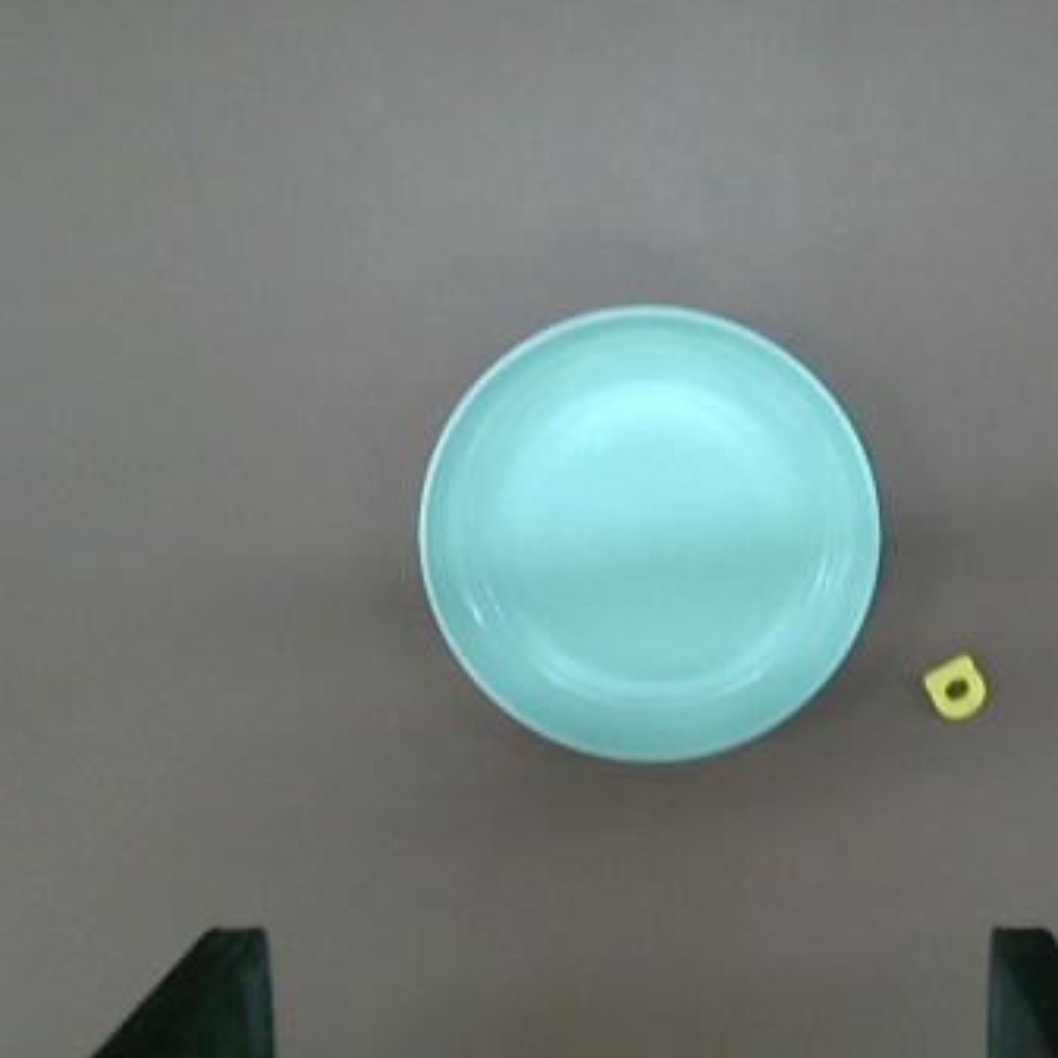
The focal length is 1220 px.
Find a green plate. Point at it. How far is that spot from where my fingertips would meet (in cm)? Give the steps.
Where the fingertips would meet: pixel (633, 954), depth ≈ 16.4 cm
Green plate: pixel (648, 497), depth ≈ 54.2 cm
Forward = object depth - fingertip depth = 54.2 - 16.4 = 37.8 cm
Right of the fingertips ≈ -1.7 cm
Down from the fingertips ≈ -6.1 cm
Straight-line distance = √(forward² + right² + down²) = √(37.8² + (-1.7)² + (-6.1)²) = 38.3 cm
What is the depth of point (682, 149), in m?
0.526
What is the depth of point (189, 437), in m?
0.541
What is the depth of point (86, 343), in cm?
53.5
